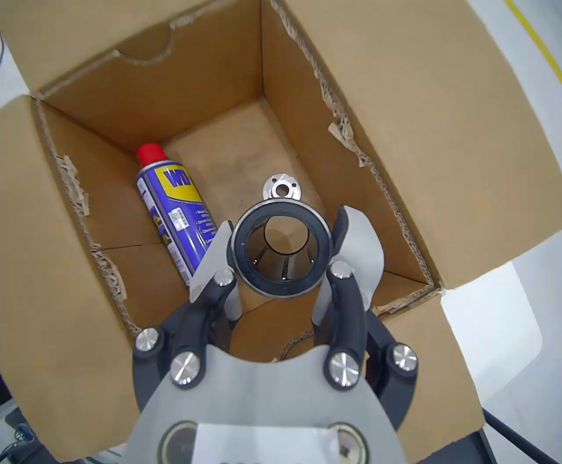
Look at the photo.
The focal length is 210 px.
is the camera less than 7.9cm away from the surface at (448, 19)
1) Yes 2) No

2) No

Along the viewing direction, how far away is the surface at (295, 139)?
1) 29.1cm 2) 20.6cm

1) 29.1cm

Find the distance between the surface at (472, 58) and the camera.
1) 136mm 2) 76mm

1) 136mm

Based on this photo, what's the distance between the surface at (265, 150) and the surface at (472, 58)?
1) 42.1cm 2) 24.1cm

2) 24.1cm

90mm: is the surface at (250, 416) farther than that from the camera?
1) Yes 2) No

2) No

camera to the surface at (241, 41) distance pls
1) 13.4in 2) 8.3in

2) 8.3in

